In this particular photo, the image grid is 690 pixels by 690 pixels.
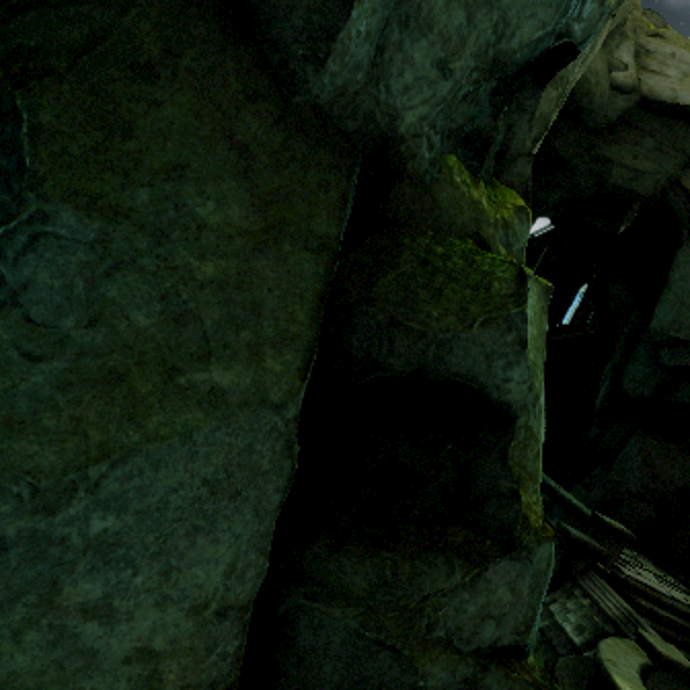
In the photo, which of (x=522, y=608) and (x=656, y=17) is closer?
(x=522, y=608)

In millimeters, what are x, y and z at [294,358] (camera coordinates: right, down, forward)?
(-305, 77, 4111)

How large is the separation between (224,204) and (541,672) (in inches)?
175

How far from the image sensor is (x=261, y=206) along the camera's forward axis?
4073 millimetres

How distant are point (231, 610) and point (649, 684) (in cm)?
1215

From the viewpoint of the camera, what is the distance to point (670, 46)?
19980mm

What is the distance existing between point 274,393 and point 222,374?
1.14 ft

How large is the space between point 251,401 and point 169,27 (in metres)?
2.27

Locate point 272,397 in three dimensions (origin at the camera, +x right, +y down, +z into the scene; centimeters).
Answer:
(-43, 31, 401)

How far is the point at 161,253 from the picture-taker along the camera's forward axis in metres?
3.70

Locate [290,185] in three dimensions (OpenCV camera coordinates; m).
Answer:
(-0.34, -1.03, 4.21)

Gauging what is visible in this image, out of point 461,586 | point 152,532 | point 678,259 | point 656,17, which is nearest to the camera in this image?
point 152,532

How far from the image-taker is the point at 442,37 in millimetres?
5227

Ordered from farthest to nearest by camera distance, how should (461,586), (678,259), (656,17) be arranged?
(656,17) → (678,259) → (461,586)

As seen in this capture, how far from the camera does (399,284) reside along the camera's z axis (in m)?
5.02

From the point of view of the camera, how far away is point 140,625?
12.2ft

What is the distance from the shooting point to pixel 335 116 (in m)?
4.87

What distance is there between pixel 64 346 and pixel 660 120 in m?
21.6

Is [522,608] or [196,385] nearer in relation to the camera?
[196,385]

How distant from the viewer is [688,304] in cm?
2118

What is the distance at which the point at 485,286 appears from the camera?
4988 millimetres

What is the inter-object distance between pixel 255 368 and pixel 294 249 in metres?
0.81

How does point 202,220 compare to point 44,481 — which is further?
point 202,220
